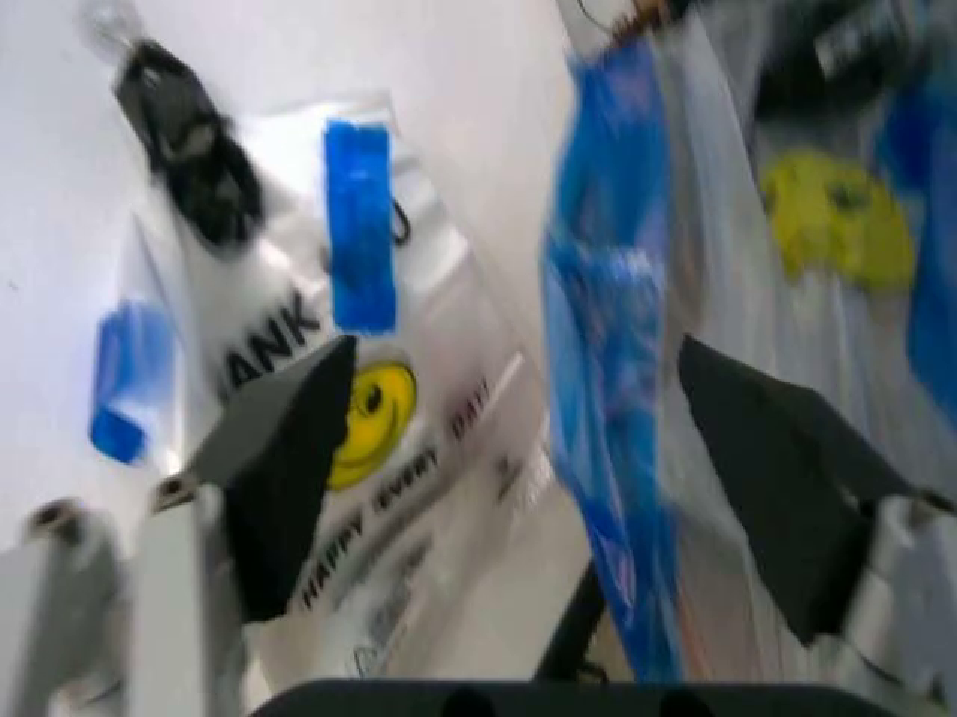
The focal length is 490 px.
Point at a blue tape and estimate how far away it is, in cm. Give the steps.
Pixel: (356, 150)
Edges: (329, 229), (390, 226)
Apparent size = √((390 - 329)² + (229 - 226)²) = 61 px
Actual size ≈ 4.9 cm
Distance = focal length · actual size / apparent size = 490 · 4.9 / 61 = 39.4 cm
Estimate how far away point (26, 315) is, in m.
0.309
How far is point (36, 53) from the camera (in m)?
0.322
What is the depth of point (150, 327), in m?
0.303
